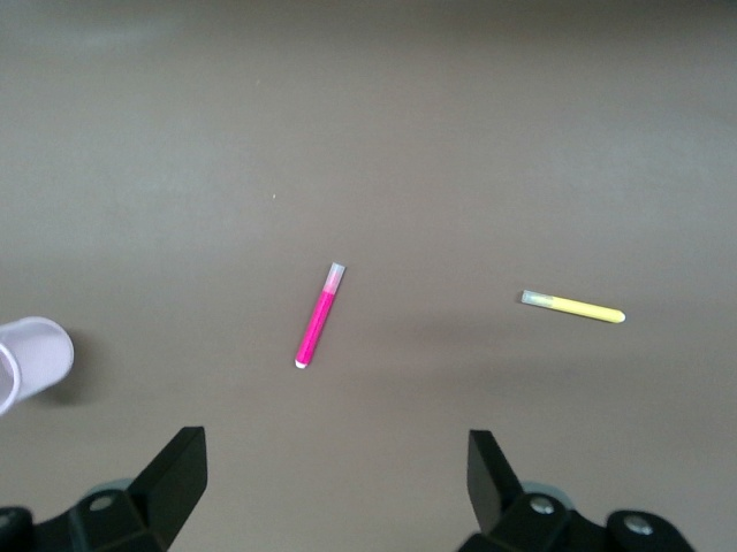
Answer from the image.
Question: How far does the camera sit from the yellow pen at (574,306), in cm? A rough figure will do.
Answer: 56

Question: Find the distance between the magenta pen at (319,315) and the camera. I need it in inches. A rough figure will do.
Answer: 21

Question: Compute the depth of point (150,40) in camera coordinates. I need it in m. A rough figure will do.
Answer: 0.51

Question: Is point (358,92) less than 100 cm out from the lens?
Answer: Yes.

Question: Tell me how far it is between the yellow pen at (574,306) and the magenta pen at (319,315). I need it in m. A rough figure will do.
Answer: 0.32

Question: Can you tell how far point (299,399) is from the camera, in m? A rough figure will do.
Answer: 0.55

